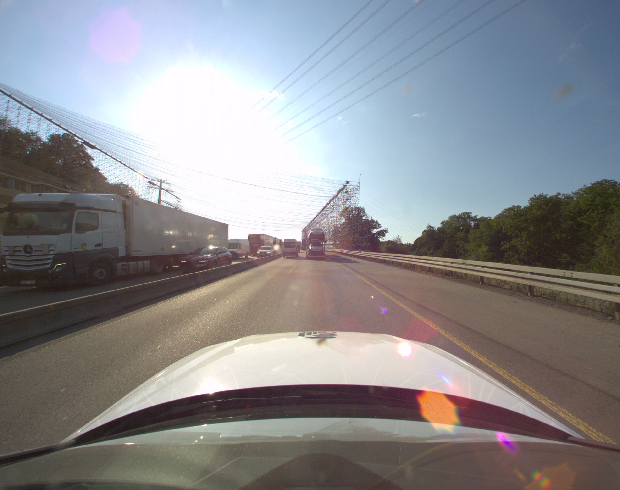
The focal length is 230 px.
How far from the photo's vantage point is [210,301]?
255 inches

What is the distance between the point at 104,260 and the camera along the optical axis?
10160 millimetres

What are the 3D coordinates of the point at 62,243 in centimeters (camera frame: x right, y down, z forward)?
(-894, 0, 824)

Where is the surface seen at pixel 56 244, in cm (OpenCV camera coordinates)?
(-912, 4, 822)

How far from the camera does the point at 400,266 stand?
16711 mm

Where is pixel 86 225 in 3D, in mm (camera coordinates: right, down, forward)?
(-9196, -703, 9351)

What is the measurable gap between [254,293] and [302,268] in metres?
8.76

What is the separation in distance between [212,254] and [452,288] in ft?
42.1

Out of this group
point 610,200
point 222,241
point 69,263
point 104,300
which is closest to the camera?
point 104,300

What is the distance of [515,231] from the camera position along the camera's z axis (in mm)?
53170

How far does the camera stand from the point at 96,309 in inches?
207

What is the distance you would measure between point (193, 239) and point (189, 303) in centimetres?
1226

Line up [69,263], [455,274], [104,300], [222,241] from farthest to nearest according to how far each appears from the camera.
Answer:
1. [222,241]
2. [455,274]
3. [69,263]
4. [104,300]

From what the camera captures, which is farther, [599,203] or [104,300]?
[599,203]

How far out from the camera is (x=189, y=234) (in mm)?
16499

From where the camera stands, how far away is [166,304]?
20.7ft

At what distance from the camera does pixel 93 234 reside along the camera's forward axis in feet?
30.3

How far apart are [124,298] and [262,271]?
8.75 m

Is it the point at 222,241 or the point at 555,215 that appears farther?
the point at 555,215

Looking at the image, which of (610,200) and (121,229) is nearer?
(121,229)

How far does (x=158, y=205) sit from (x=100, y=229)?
3968mm

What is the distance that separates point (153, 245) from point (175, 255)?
3407 millimetres

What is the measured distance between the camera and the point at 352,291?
25.8ft
